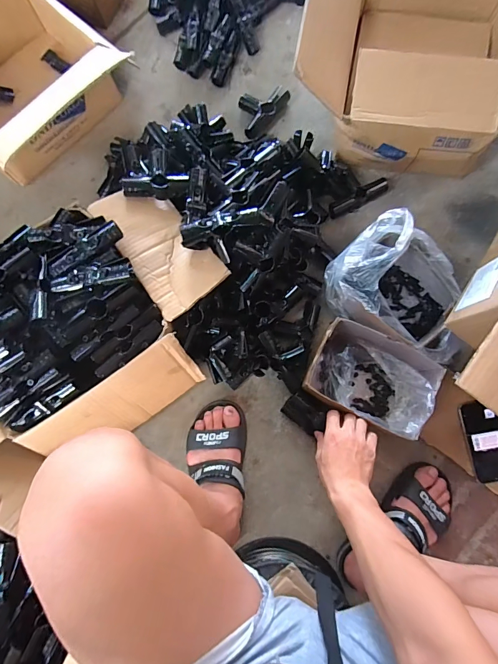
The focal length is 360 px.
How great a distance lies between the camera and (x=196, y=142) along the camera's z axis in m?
0.697

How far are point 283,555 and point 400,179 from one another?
0.816m

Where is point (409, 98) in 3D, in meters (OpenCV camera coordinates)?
(0.302, -0.438, 0.681)

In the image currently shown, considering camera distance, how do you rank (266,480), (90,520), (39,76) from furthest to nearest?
(39,76), (266,480), (90,520)

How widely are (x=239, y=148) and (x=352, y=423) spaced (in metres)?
0.597

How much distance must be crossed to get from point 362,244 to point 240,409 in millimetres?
382

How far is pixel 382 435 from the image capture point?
0.711 meters

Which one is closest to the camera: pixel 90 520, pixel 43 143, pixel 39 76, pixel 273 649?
pixel 90 520

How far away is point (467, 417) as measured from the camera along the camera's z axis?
0.689 m

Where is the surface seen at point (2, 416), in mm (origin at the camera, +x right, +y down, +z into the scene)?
(-395, 135, 579)

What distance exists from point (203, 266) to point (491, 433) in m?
0.617

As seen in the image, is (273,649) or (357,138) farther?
(357,138)

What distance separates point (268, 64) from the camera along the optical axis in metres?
0.866

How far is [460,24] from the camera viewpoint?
784mm

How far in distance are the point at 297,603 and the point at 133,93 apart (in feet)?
3.428

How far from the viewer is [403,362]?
25.50 inches

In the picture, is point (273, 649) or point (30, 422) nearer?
point (273, 649)

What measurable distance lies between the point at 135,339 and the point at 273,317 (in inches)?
10.18

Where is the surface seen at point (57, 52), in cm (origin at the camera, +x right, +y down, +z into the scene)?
(-45.1, -65.7, 85.2)

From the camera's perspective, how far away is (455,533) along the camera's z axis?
67.6 centimetres

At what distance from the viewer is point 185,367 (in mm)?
656

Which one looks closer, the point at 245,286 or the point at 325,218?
the point at 245,286

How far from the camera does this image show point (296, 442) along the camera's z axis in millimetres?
703
